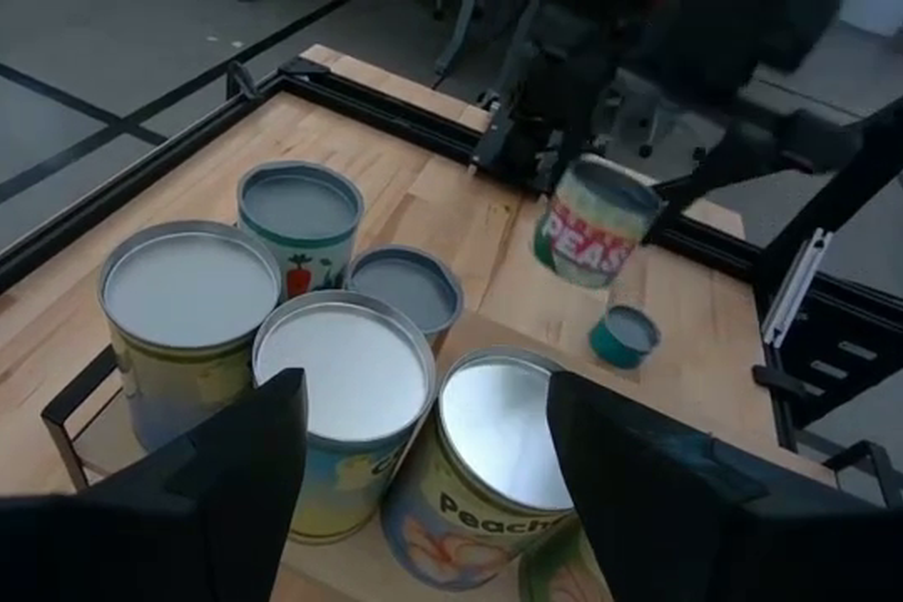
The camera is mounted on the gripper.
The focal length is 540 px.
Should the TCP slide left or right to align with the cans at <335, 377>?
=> Left
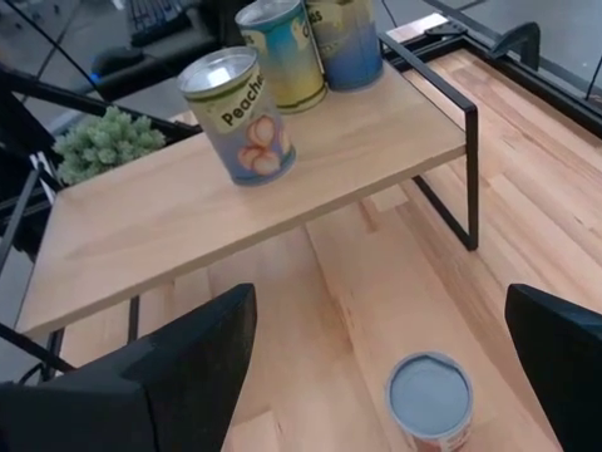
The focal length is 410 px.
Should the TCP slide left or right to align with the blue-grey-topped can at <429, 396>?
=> Right
